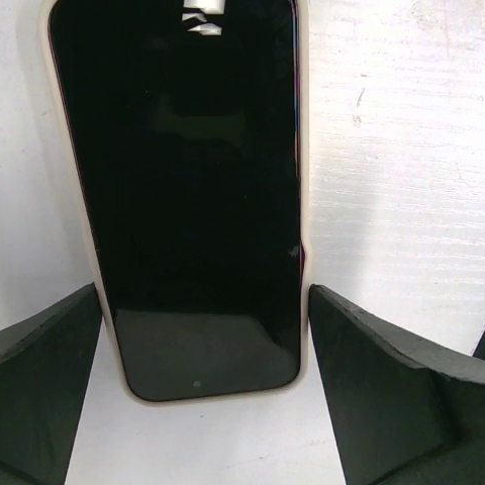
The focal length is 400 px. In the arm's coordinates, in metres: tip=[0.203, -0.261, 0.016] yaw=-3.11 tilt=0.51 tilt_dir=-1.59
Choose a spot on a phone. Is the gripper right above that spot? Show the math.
Phone: at (183, 101)
Spot straight below the gripper: (204, 294)
Offset right in the picture ≈ -0.006 m
Offset up in the picture ≈ 0.068 m
Picture right, in the arm's axes = (cos(yaw), sin(yaw)) = (cos(-3.11), sin(-3.11)) = (-1.000, -0.032)
Picture up, in the arm's axes = (-sin(yaw), cos(yaw)) = (0.032, -1.000)
Move = offset right × picture right + offset up × picture up = -0.006 × (-1.000, -0.032) + 0.068 × (0.032, -1.000) = (0.008, -0.068) m
Target = tip + move = (0.203, -0.261) + (0.008, -0.068) = (0.211, -0.329) m
Length of the move = √(0.008² + (-0.068)²) = 0.068 m
Lined up (within 0.02 m)? 0.068 ≥ 0.02, so no
